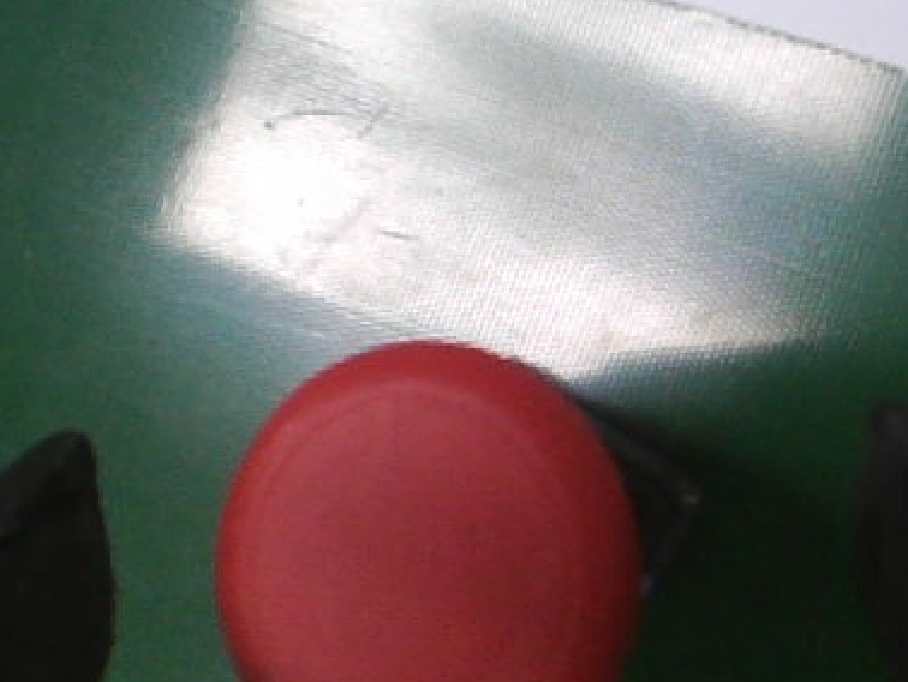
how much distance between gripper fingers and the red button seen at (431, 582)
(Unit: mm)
16

